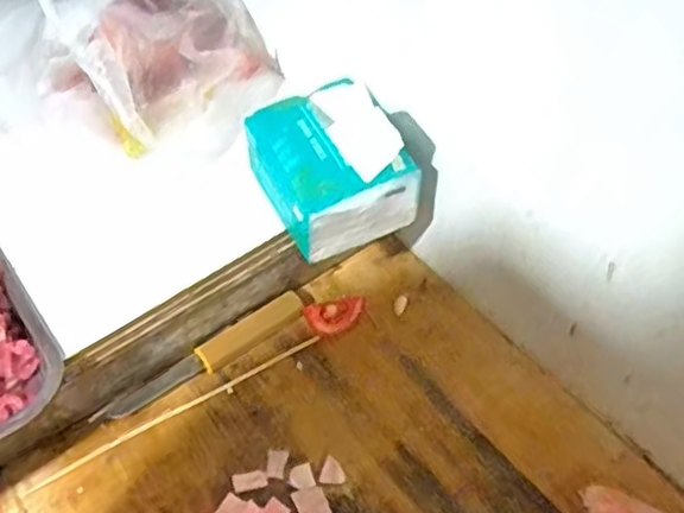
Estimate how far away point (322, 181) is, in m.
0.518
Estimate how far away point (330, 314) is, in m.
0.586
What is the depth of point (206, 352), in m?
0.582
